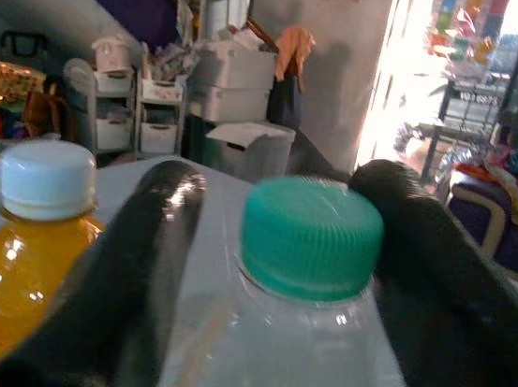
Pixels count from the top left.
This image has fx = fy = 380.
Input: Hey, how wide's the green cap seen at (311, 232)? Measure in centimeters.
Output: about 3.0 cm
Input: Please tell me whether the green cap seen at (311, 232) or the bottle seen at (3, 289) is farther from the camera.
Output: the bottle
